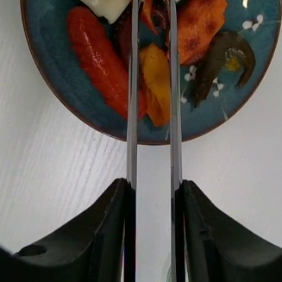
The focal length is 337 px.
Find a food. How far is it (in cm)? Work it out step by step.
Position in the image: (100, 55)
Edges: (86, 72), (116, 53)
Apparent span = √((116 - 86)² + (72 - 53)²) = 36 px
Real span ≈ 2.7 cm
Depth = focal length × real span / apparent span = 337 × 2.7 / 36 = 25.3 cm
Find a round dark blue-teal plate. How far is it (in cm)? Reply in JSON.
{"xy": [60, 55], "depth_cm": 25.4}
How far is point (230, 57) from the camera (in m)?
0.30
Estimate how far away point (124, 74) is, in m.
0.26
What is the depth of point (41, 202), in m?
0.30
